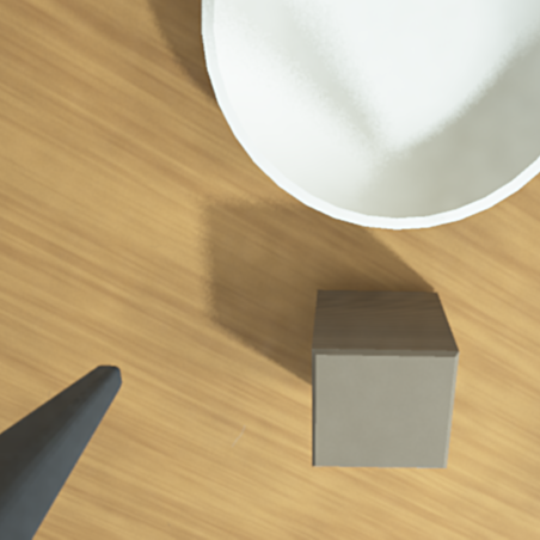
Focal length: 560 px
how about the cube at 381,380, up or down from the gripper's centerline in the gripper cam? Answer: down
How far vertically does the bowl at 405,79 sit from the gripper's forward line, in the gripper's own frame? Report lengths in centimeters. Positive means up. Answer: 6.7
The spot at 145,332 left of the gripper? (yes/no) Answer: yes
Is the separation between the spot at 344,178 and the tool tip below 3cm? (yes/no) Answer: no
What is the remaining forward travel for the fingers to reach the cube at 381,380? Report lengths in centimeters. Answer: 2.0
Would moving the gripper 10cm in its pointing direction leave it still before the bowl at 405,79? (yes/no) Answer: no
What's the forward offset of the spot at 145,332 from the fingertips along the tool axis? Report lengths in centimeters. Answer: 6.1
